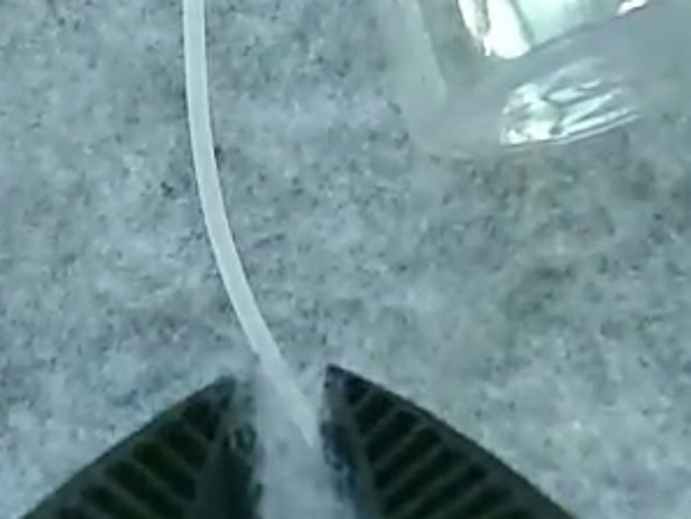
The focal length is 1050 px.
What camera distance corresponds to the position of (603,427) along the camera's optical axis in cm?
13.7

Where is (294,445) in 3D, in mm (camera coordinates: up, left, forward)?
(-25, 7, 143)

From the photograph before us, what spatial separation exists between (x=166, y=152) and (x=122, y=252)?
0.016 metres

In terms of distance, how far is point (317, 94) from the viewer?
15.0 cm

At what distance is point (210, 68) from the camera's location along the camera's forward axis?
0.153 metres

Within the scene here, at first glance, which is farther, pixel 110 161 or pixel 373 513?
pixel 110 161

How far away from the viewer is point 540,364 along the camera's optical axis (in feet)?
0.458

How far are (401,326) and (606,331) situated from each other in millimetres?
27

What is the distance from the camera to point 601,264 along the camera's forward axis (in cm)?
14.0

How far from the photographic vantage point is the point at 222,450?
117 millimetres

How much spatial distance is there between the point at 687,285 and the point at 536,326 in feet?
0.065

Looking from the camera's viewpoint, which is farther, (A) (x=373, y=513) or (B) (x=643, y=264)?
(B) (x=643, y=264)

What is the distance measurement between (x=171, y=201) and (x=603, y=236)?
0.199 feet

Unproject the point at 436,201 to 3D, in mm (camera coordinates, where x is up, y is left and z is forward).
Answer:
(8, -12, 145)

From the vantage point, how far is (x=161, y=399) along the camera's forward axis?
14.8cm

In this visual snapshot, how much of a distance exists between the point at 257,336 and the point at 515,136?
45 mm

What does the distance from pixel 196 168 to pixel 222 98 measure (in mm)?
11

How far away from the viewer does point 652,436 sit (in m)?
0.136

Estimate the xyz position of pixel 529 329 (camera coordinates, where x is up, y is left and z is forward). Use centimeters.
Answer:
(-0.9, -2.4, 14.0)

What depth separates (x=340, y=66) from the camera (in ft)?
0.492

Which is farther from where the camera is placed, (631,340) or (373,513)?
(631,340)
